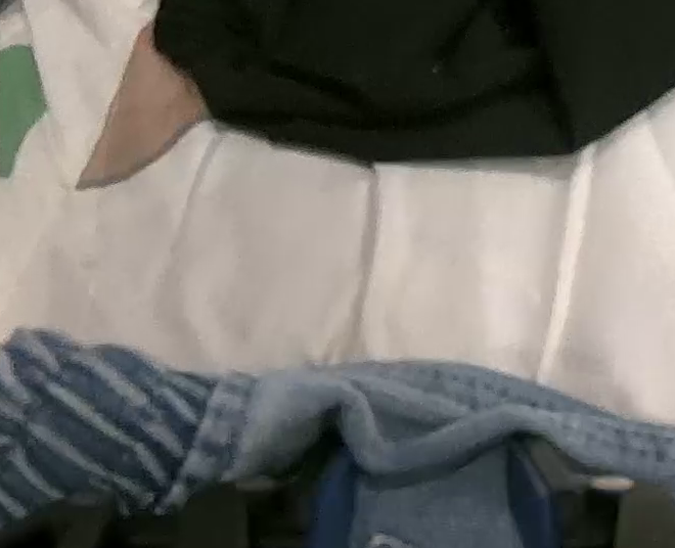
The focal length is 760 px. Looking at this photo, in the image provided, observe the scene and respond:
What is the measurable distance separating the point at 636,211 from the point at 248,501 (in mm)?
122

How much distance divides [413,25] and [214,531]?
13.3cm

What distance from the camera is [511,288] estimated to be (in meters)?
0.17

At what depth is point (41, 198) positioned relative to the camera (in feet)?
0.72

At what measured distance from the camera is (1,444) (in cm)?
13.8

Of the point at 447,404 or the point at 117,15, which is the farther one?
the point at 117,15

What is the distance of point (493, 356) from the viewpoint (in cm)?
16.4

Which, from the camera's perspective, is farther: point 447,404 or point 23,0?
point 23,0

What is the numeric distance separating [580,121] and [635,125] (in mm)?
20

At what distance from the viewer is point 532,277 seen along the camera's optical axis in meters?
0.17

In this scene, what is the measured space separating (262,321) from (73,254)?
0.07 m

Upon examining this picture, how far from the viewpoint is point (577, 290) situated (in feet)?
0.55

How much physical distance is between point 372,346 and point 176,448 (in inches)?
2.07

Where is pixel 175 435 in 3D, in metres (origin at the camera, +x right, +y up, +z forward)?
(-0.030, -0.029, 0.135)

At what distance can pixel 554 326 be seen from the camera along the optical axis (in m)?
0.17

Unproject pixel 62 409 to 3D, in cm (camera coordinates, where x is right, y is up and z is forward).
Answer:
(-5.3, -2.6, 13.7)

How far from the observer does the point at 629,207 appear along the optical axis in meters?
0.17

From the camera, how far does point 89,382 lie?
13.9 centimetres

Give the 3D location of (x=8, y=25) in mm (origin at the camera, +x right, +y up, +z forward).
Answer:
(-112, 81, 229)

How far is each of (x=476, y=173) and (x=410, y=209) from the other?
0.02 metres
